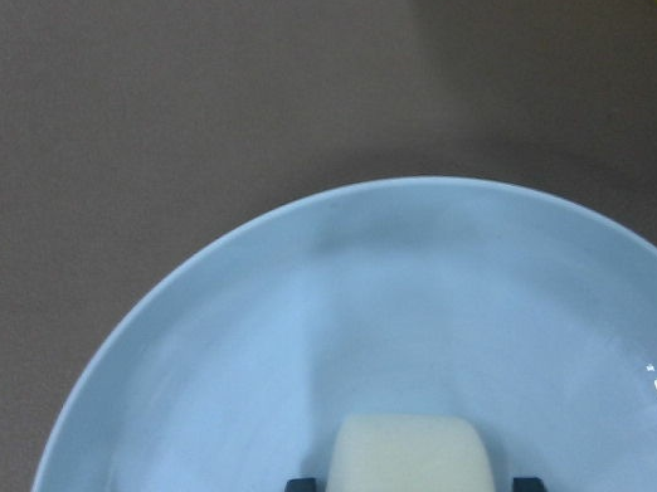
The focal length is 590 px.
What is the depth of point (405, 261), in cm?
14.9
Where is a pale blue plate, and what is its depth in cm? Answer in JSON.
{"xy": [410, 267], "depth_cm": 15.0}
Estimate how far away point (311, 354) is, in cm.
14.9
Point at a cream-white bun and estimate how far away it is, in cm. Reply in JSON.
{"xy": [410, 456], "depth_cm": 13.2}
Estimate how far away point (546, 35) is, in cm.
15.8
